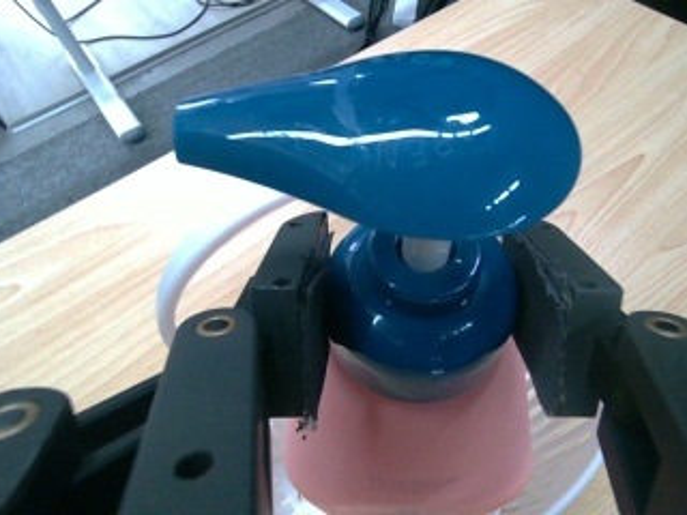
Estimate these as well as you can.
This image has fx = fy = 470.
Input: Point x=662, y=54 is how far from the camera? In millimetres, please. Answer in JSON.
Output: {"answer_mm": 338}
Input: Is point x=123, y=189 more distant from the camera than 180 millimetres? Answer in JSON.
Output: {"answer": true}
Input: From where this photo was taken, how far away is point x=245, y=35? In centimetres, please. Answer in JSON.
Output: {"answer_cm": 155.2}
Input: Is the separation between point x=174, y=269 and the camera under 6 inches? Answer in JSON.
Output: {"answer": true}
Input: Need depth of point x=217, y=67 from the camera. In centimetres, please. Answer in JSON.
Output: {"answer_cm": 147.4}
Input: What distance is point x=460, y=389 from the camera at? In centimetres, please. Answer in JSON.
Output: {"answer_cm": 8.5}
